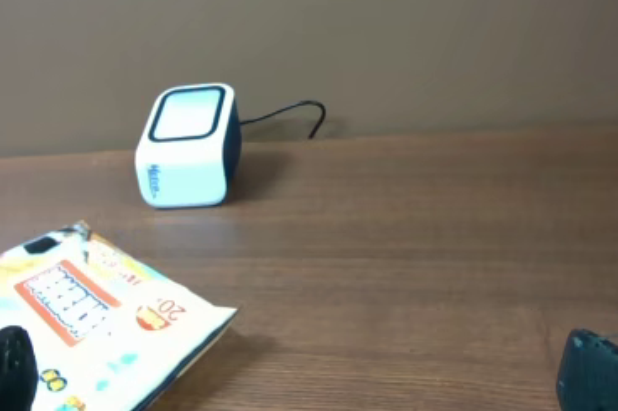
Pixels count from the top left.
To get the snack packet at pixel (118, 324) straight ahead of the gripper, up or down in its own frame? down
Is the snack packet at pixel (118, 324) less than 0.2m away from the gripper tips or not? no
